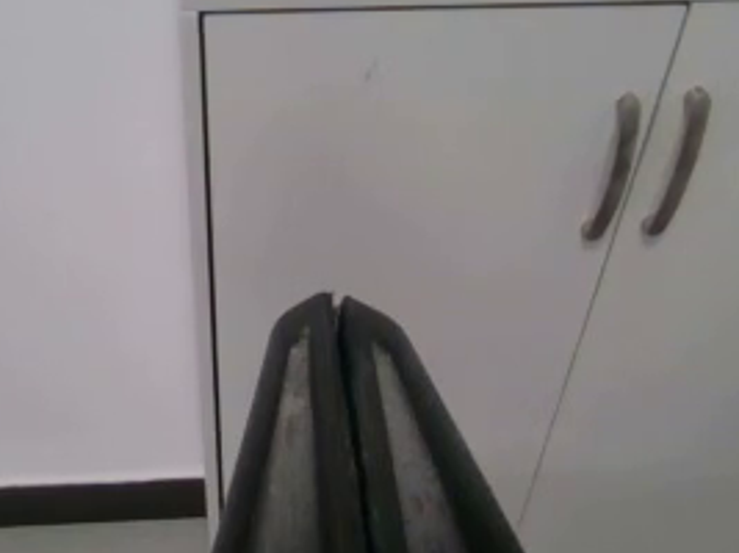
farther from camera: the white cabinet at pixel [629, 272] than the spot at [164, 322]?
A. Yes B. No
B
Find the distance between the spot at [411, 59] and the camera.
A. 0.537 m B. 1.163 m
A
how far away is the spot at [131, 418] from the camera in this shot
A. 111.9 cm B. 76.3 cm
A
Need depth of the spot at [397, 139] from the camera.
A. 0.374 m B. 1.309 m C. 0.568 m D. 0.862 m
C
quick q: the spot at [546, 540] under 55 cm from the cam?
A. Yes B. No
B
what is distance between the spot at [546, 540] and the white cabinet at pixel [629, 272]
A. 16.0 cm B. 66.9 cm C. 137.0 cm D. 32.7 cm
D
